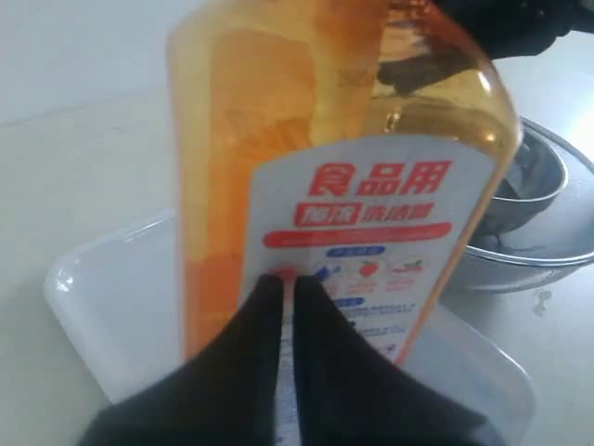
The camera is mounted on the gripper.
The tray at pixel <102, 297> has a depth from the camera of 28.8 cm.
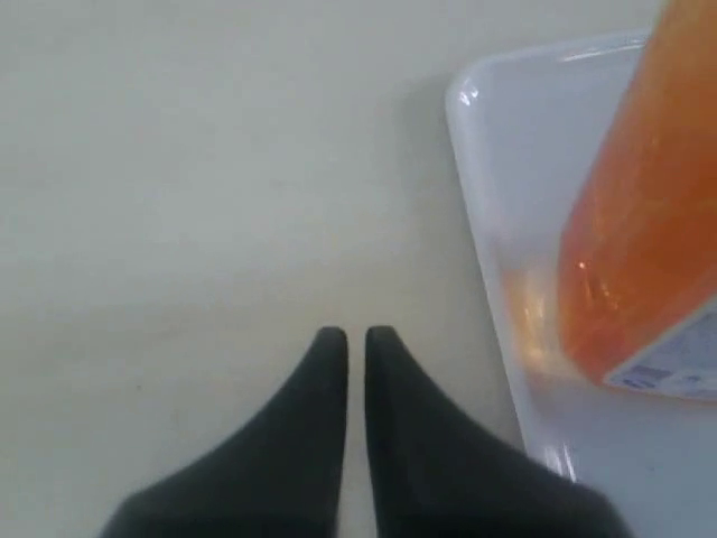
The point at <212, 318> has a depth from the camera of 25.9 cm.
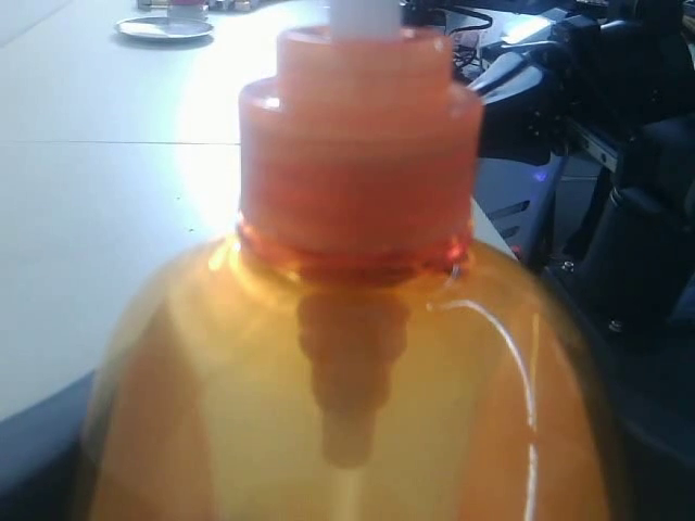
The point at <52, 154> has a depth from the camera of 59.8 cm.
